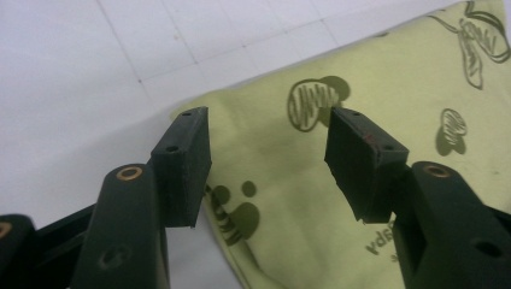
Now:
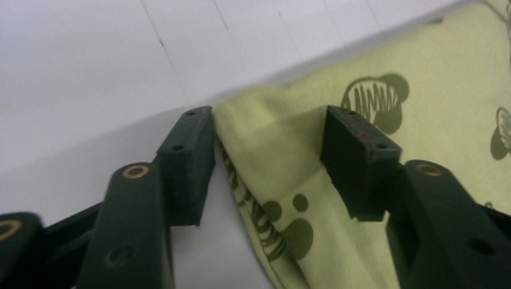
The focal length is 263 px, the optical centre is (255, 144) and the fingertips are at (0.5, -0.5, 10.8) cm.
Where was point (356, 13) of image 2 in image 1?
[314, 35]
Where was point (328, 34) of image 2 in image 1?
[287, 55]
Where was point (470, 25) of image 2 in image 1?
[415, 37]
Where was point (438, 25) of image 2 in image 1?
[381, 38]
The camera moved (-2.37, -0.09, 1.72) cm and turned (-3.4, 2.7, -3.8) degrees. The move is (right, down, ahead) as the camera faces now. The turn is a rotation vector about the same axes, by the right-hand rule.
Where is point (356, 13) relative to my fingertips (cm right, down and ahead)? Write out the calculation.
In image 1: (314, 35)
Lens distortion: small
Corrected for the turn = (314, 35) rotated by (3.4, -2.7, 3.8) degrees = (310, 21)
Parallax in x = 310 − 356 = -46 px
Pixels from centre = 310 − 255 = 55 px
Depth = (focal length × move right − pixels from centre × move ahead) / parallax = (263 × (-2.37) − 55 × 1.72) / (-46) = (-623.31 − 94.6) / (-46) = -717.91 / (-46) = 15.6 cm
Right of the camera = (x − centre x) × depth / focal length = (356 − 255) × 15.6 / 263 = 6.0 cm
Down from the camera = (y − centre y) × depth / focal length = (13 − 144) × 15.6 / 263 = -7.8 cm
From the fingertips = (right, down, depth) − fingertips = (6.0, -7.8, 15.6) − (0.5, -0.5, 10.8) = (5.5, -7.3, 4.8) cm
Between the fingers? no
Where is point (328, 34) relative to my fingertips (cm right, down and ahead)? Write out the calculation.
In image 1: (287, 55)
Lens distortion: small
Corrected for the turn = (287, 55) rotated by (3.4, -2.7, 3.8) degrees = (281, 40)
Parallax in x = 281 − 328 = -47 px
Pixels from centre = 281 − 255 = 26 px
Depth = (focal length × move right − pixels from centre × move ahead) / parallax = (263 × (-2.37) − 26 × 1.72) / (-47) = (-623.31 − 44.72) / (-47) = -668.03 / (-47) = 14.2 cm
Right of the camera = (x − centre x) × depth / focal length = (328 − 255) × 14.2 / 263 = 3.9 cm
Down from the camera = (y − centre y) × depth / focal length = (34 − 144) × 14.2 / 263 = -5.9 cm
From the fingertips = (right, down, depth) − fingertips = (3.9, -5.9, 14.2) − (0.5, -0.5, 10.8) = (3.4, -5.4, 3.4) cm
Between the fingers? no
